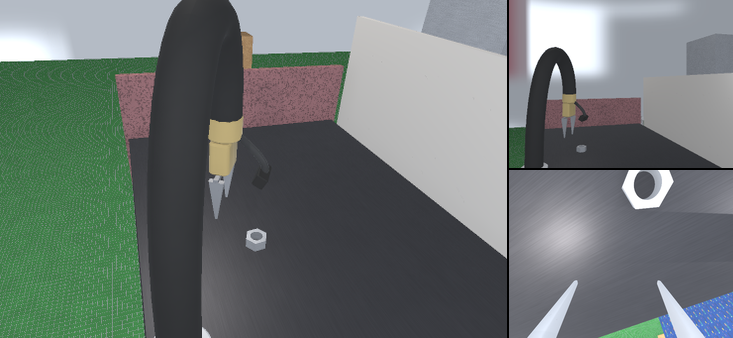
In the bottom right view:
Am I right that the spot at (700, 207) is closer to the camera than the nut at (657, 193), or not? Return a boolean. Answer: false
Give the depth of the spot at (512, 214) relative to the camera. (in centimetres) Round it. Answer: 12 cm
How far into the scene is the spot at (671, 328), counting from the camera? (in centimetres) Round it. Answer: 118 cm
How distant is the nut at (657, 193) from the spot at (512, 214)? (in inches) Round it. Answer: 6 in
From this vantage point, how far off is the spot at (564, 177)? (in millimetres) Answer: 108 mm
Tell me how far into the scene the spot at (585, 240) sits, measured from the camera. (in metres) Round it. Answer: 0.14 m
